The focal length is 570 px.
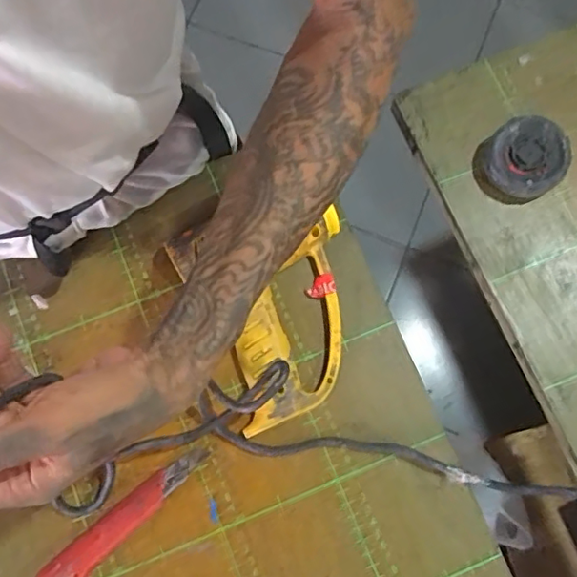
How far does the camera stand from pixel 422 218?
140.4 centimetres

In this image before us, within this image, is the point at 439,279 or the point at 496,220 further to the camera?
the point at 439,279

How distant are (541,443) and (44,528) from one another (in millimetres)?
978

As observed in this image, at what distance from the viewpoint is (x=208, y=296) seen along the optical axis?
1.066ft

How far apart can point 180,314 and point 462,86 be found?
0.380 meters

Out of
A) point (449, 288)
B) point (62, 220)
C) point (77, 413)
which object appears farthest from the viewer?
point (449, 288)

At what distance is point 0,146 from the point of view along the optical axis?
0.980 feet

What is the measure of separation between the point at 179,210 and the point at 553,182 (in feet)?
1.077

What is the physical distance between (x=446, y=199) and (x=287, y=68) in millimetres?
224

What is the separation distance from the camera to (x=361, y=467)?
1.527 feet

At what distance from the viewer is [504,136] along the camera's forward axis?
20.01 inches

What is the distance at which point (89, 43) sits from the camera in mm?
295

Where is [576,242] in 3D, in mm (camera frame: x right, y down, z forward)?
(258, -41, 515)

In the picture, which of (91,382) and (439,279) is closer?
(91,382)

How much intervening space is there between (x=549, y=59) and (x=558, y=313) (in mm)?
250

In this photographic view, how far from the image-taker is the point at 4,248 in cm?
44.5

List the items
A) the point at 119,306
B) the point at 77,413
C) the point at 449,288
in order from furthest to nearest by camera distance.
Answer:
the point at 449,288 → the point at 119,306 → the point at 77,413

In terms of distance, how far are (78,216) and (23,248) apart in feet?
0.172

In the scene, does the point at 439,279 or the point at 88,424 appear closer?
the point at 88,424

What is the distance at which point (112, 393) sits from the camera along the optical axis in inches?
10.99

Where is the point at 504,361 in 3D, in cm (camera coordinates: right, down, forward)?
(48.4, 16.5, 127.7)

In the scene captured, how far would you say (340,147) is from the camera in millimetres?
335

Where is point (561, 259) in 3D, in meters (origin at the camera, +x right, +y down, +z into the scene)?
(0.242, -0.025, 0.510)
